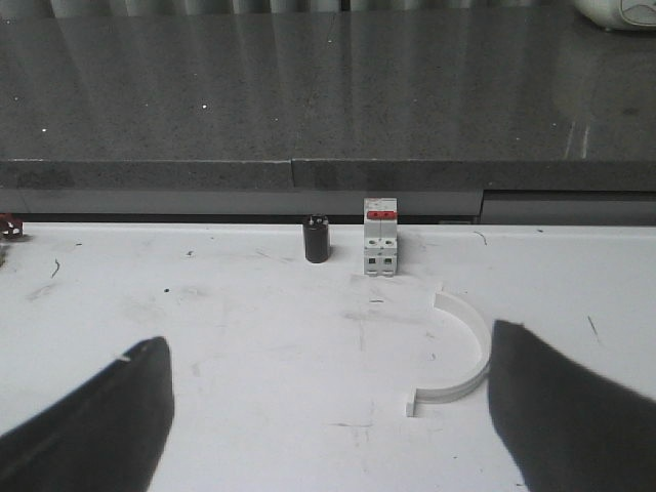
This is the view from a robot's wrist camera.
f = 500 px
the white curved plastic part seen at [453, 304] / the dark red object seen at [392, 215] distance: 11.0 centimetres.
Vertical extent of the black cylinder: 5.2 centimetres.
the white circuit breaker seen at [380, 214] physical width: 3.4 centimetres.
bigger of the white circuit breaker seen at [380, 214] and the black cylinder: The white circuit breaker.
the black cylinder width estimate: 2.8 centimetres.
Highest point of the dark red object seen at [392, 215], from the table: 7.2 centimetres.
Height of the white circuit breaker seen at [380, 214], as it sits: 7.2 centimetres.
